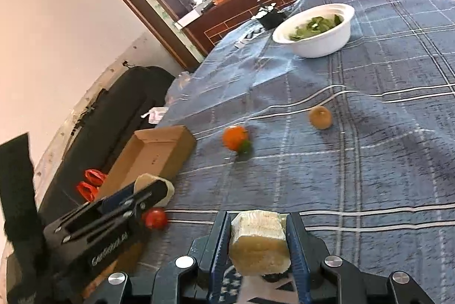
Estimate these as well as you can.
1. Judging from the image, how far is the orange fruit at (x=235, y=137) from the tan cut chunk at (x=257, y=238), in cm? Tell me briefly.
About 20.3 cm, straight-line.
2. For this image, determine the depth of the orange fruit at (x=235, y=137). Use cm. Tell me briefly.
Close to 29.4 cm.
3. Not the length, the width: how wide is the orange fruit at (x=235, y=137), in cm? Answer in a sentence.
I'd estimate 3.5 cm.
